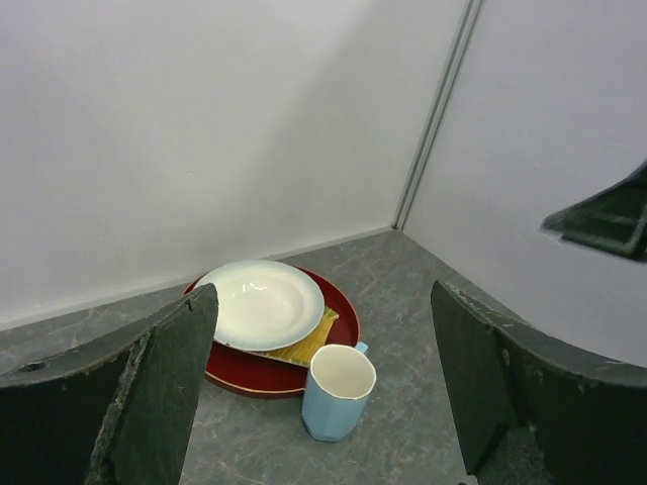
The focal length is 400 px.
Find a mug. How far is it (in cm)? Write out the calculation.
Position in the image: (342, 378)
Endpoints: (330, 441), (347, 345)
Size in pixels = √((347 - 330)² + (441 - 345)²) = 97 px
True size ≈ 12.0 cm
Depth = focal length · true size / size in pixels = 400 · 12.0 / 97 = 49.5 cm
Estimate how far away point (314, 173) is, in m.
0.820
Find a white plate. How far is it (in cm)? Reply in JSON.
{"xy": [270, 303], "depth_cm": 66.7}
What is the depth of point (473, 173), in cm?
91.0
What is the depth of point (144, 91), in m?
0.542
